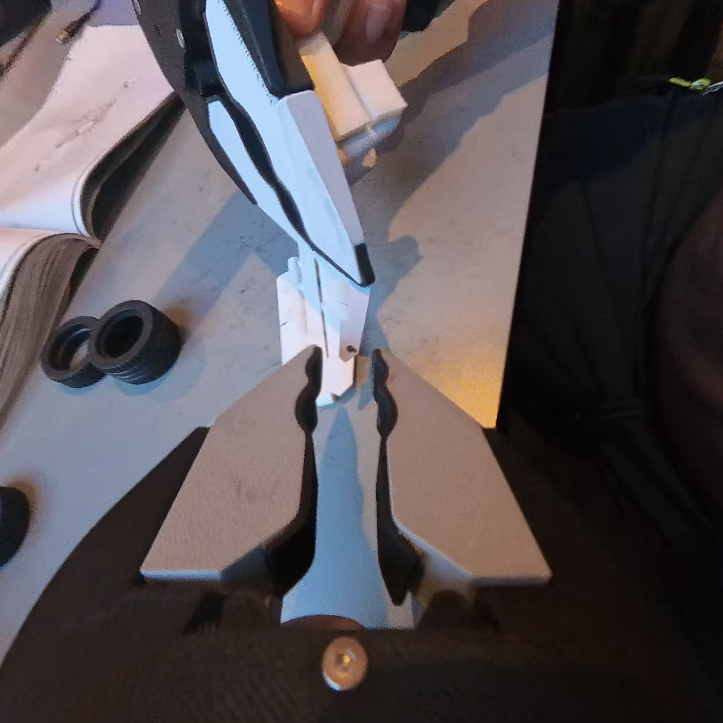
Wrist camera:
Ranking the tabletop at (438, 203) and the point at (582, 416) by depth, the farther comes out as the point at (582, 416).
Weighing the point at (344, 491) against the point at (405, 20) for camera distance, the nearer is the point at (344, 491).
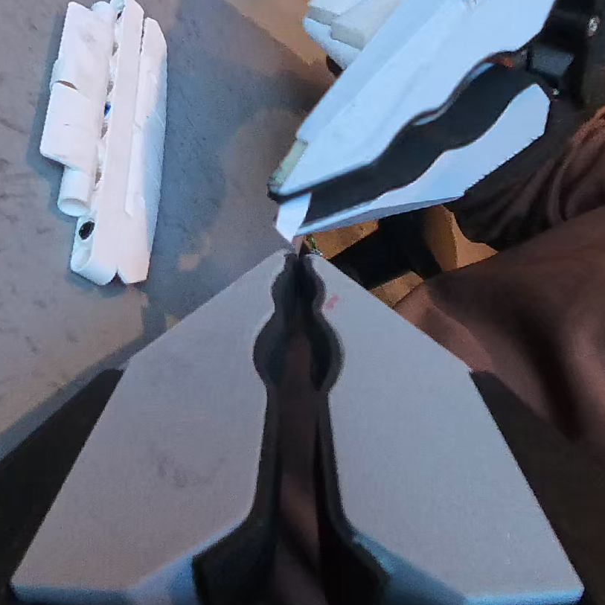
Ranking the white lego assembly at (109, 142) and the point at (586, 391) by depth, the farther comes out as the point at (586, 391).
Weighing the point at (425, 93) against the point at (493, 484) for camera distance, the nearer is the point at (493, 484).
